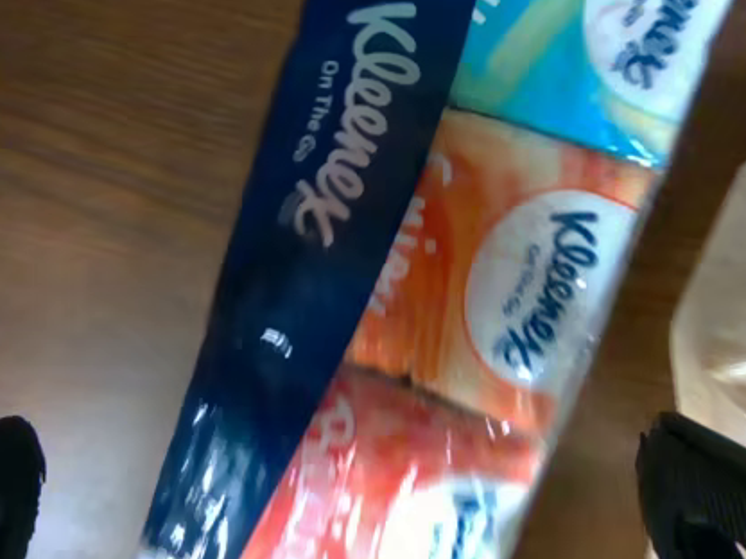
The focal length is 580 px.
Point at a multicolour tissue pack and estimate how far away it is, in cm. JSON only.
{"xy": [497, 54], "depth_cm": 10.0}
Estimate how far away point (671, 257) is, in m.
0.154
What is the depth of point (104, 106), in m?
0.173
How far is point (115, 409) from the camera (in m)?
0.179
